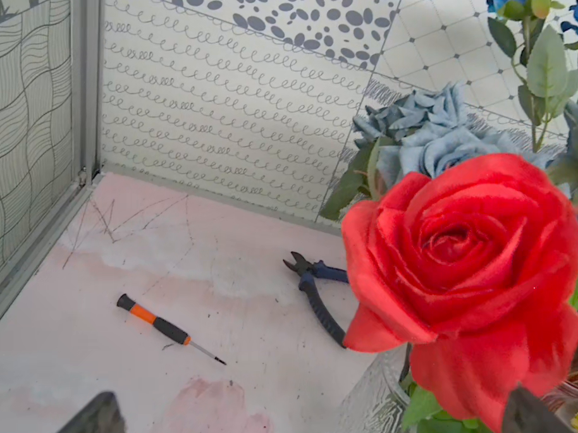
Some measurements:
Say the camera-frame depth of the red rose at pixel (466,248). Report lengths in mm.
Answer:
approximately 143 millimetres
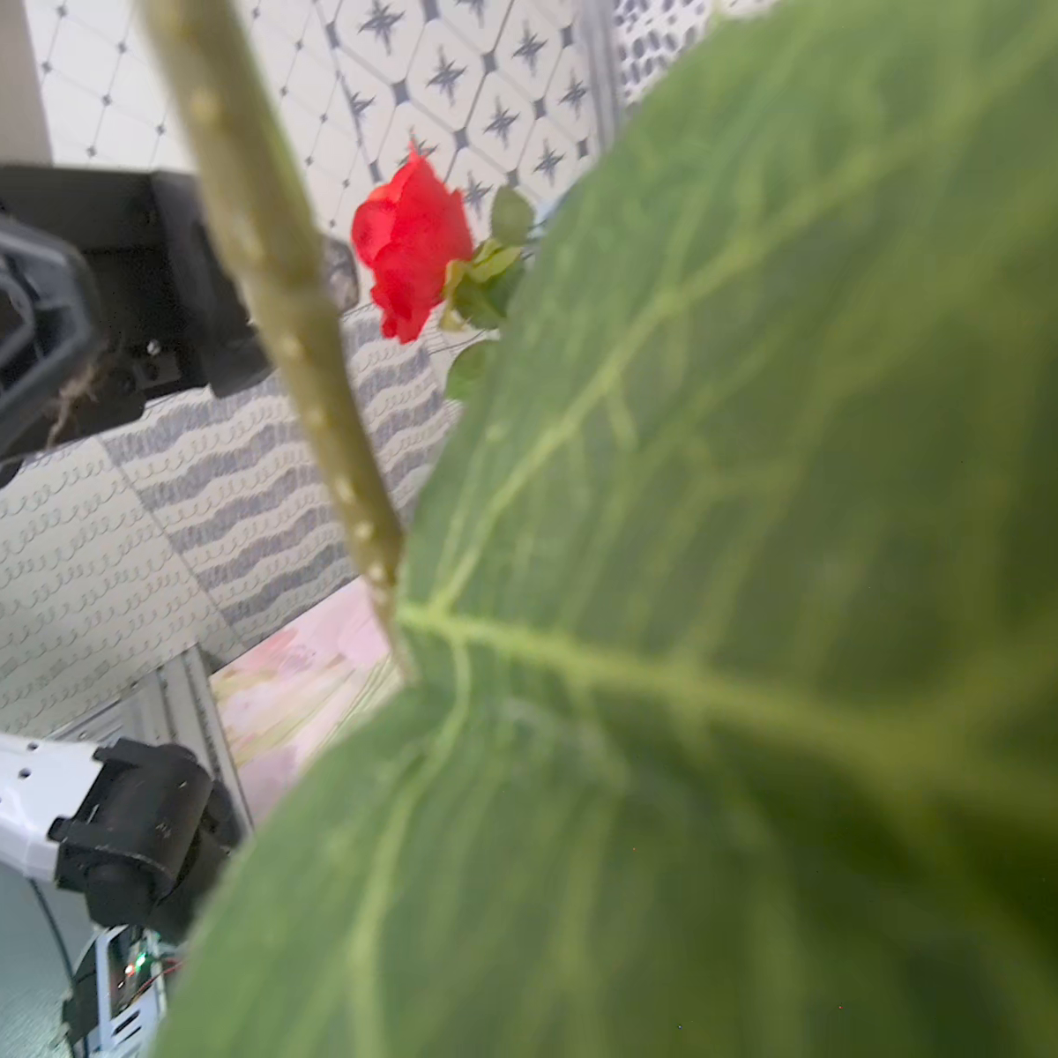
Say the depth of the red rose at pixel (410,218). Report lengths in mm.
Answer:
approximately 289 millimetres
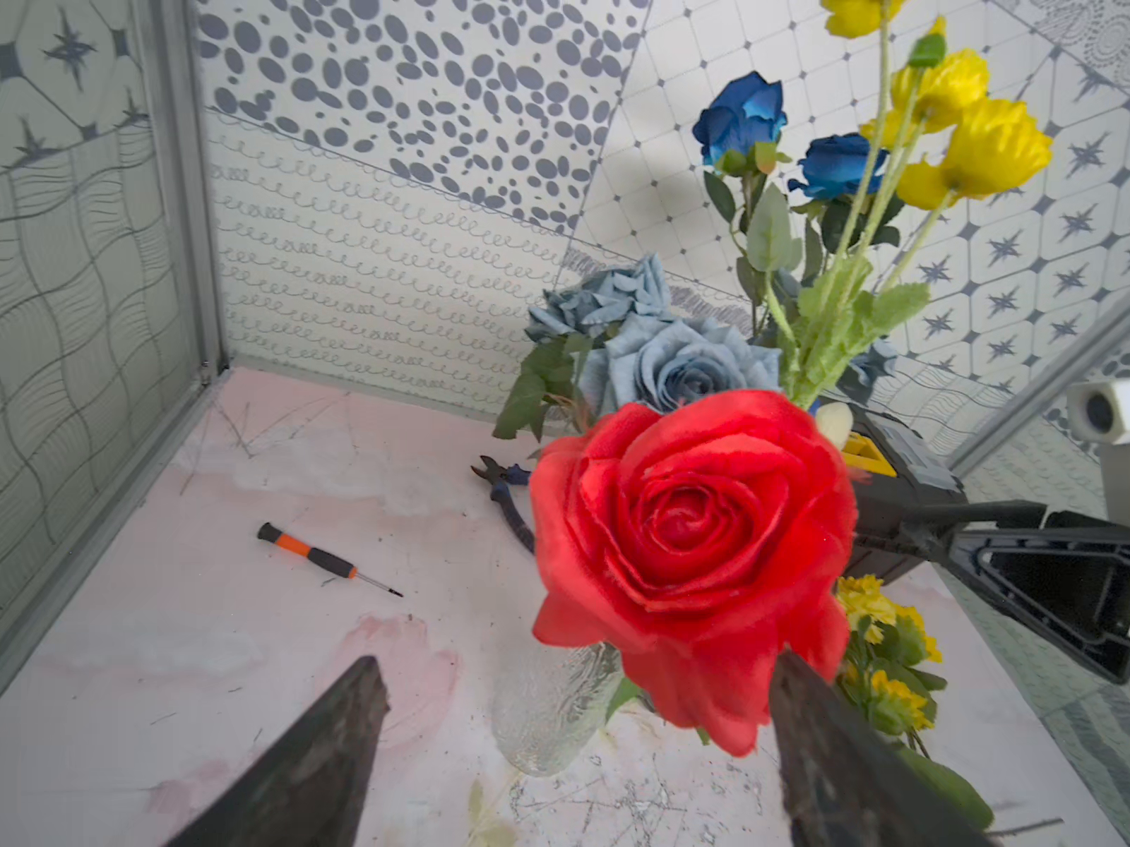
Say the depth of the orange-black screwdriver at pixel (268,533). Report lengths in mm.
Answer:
approximately 444 millimetres
